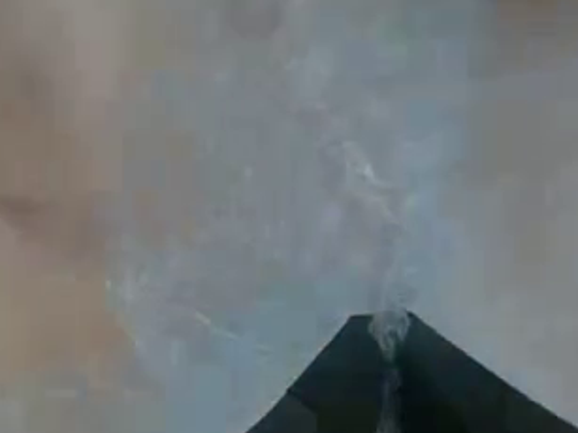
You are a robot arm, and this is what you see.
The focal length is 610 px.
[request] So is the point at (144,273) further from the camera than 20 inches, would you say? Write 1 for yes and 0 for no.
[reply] 0
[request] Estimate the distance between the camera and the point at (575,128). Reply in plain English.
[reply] The point at (575,128) is at a depth of 12.7 inches.
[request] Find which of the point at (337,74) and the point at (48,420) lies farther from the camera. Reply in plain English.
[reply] In this photo, of the point at (337,74) and the point at (48,420), the more distant one is the point at (337,74).
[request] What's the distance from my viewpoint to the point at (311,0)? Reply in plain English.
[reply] The camera's distance to the point at (311,0) comes out to 12.1 inches.
